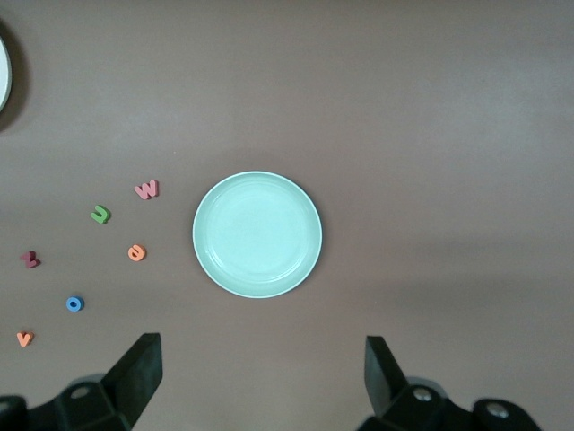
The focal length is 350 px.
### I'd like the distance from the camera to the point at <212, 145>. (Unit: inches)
About 21.3 inches.

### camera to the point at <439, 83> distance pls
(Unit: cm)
About 51.3 centimeters.

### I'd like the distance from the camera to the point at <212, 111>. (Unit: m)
About 0.532 meters.

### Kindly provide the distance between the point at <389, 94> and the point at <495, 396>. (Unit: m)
About 0.527 meters.

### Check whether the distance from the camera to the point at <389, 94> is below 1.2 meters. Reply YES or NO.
YES.

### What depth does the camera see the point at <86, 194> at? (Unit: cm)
About 56.1 centimeters.

